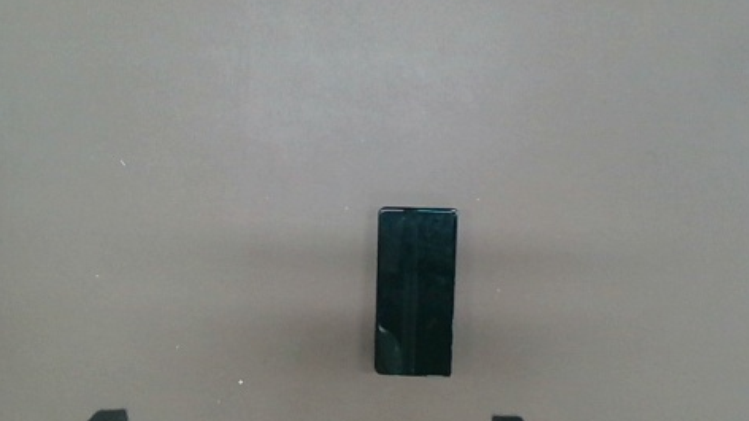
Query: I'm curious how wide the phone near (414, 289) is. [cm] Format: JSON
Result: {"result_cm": 7.0}
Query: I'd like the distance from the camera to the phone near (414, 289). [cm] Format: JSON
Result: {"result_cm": 55.9}
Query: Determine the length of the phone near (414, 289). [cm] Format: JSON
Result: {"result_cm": 15.4}
